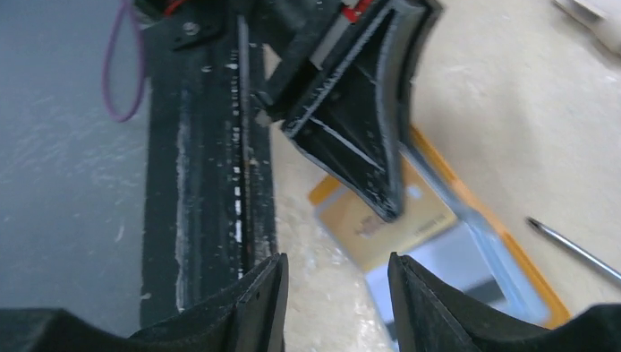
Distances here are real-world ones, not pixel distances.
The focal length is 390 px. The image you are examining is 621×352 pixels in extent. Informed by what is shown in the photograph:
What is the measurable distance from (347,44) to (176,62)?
12.01 inches

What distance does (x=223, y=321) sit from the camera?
0.081 m

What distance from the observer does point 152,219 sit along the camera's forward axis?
39.4 cm

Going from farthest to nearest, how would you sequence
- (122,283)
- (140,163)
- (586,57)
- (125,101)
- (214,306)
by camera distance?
(125,101) → (140,163) → (122,283) → (586,57) → (214,306)

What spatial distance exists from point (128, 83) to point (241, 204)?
222 mm

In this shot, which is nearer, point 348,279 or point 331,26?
point 331,26

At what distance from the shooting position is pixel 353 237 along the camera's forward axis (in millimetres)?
263

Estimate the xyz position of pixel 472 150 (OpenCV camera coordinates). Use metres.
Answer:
(0.119, -0.018, 0.276)

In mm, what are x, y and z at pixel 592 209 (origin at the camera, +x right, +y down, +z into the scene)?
(181, 21, 232)

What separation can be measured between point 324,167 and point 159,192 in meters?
0.230

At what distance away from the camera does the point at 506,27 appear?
285 mm

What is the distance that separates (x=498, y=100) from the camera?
0.275 meters

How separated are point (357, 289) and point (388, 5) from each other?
20.3 centimetres

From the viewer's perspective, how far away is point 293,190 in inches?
13.33

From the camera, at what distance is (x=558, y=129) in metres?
0.252

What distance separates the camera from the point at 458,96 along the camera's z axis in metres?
0.290

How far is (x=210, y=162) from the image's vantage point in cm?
38.2

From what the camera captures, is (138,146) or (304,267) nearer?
(304,267)

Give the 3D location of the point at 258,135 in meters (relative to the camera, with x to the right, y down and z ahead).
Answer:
(-0.048, -0.038, 0.370)

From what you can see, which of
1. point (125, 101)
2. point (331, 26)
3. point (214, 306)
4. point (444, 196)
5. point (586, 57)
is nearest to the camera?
point (214, 306)

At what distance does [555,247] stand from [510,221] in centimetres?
3.1

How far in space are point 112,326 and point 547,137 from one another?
1.353 feet

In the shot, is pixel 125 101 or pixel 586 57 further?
pixel 125 101
